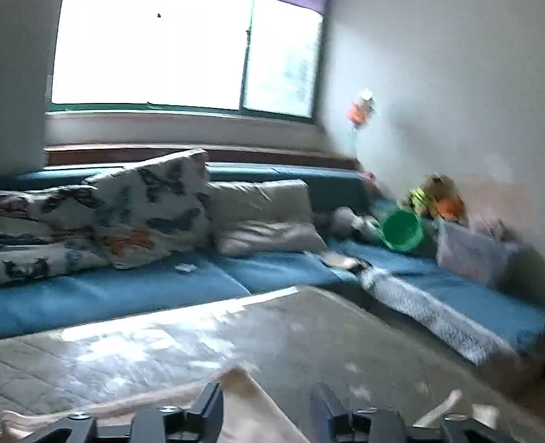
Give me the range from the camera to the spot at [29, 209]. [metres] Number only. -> 1.47
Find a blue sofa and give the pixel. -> [91, 293]
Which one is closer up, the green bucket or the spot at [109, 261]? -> spot at [109, 261]
